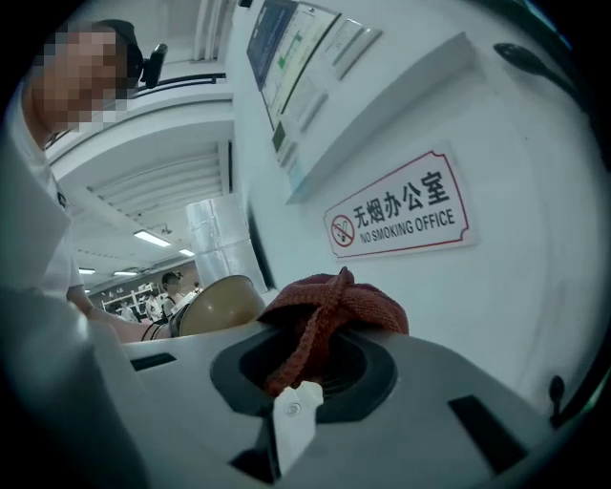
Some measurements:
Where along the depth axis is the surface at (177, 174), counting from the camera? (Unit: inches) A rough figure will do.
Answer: 57
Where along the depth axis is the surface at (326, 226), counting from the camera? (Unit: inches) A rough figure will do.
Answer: 13
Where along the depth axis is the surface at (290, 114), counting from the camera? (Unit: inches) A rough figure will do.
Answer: 9
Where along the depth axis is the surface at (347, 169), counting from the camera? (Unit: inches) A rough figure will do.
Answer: 9
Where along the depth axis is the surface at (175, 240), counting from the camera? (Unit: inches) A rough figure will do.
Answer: 131
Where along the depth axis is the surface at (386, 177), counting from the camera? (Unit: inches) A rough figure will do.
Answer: 7
